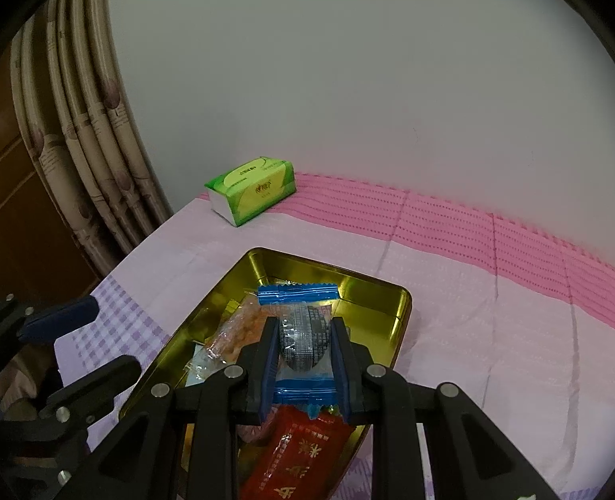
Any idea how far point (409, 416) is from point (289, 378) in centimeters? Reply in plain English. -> In the real scene, point (409, 416) and point (289, 378) are separated by 6.4cm, point to point.
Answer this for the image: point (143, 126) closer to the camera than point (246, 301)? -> no
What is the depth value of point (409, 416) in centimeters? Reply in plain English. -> The distance between the camera and point (409, 416) comes out to 5.6cm.
